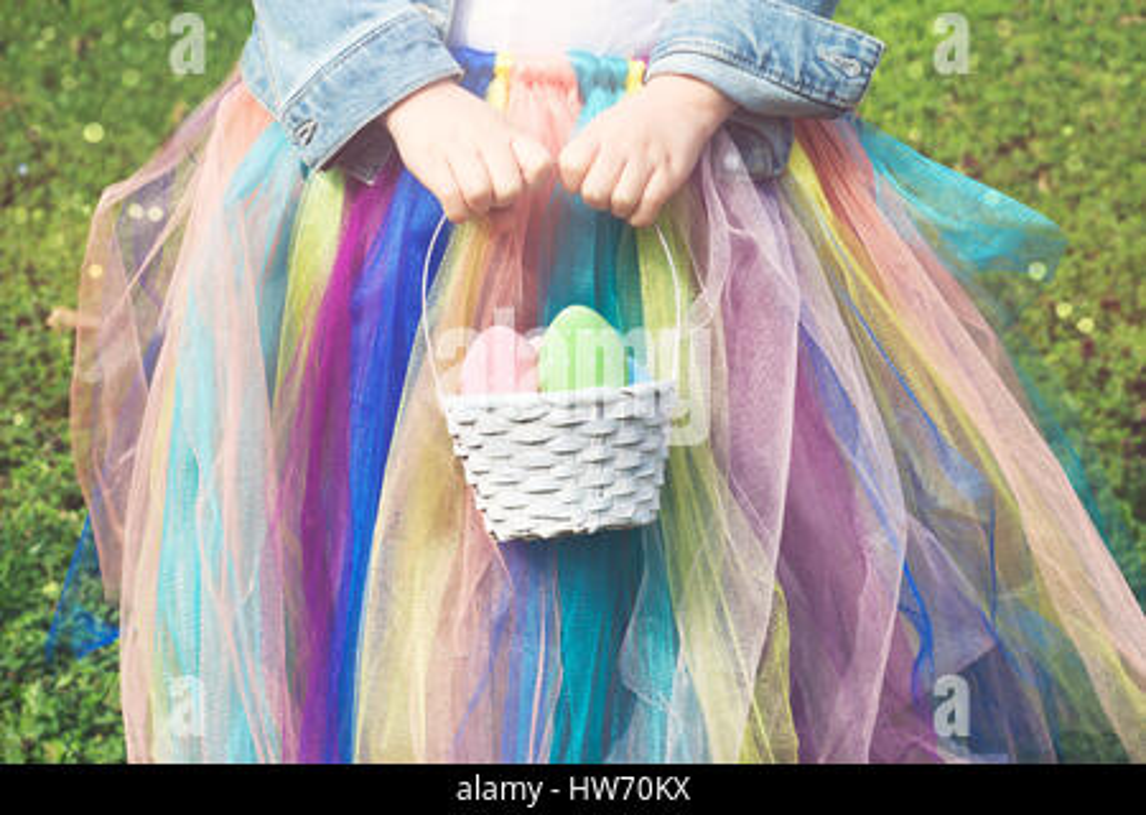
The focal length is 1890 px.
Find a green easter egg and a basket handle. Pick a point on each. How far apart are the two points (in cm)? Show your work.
Green easter egg: at (581, 352), depth ≈ 94.6 cm
Basket handle: at (426, 309), depth ≈ 101.5 cm
Gap across the image ≈ 8.7 cm
Depth gap = 101.5 - 94.6 = 6.9 cm
Distance = √(gap across the image² + depth gap²) = √(8.7² + 6.9²) = 11.1 cm
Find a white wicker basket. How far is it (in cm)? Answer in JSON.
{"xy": [564, 449], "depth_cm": 91.1}
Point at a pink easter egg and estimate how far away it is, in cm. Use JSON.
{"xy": [500, 362], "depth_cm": 95.5}
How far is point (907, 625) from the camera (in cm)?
106.2
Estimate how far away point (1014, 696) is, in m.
1.121
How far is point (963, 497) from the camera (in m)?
1.085
